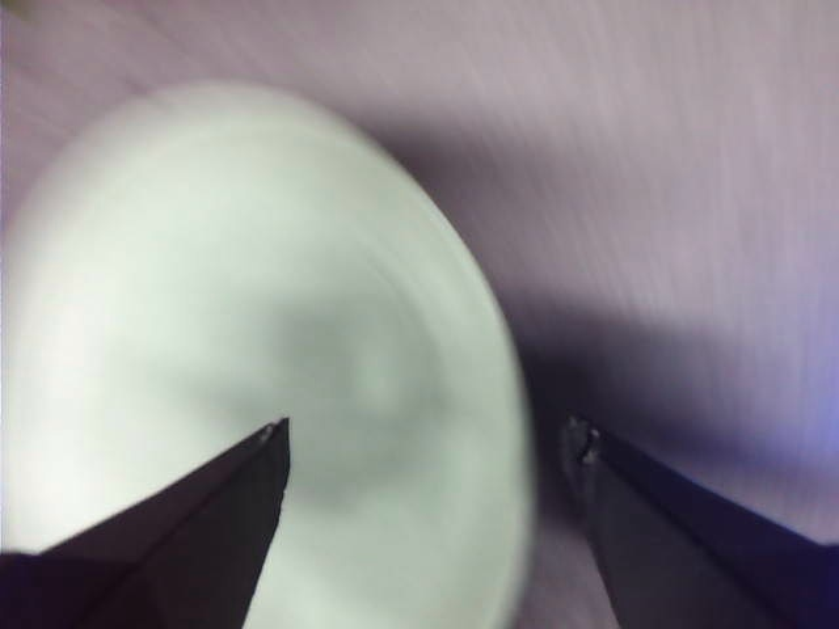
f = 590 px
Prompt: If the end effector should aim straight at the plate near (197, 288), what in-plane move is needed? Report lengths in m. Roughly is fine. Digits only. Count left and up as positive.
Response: (0.08, 0.01)

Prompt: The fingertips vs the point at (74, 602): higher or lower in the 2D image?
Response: higher

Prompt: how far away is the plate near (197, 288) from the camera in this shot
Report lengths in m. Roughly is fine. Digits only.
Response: 0.21

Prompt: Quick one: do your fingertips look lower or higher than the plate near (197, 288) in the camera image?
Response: lower

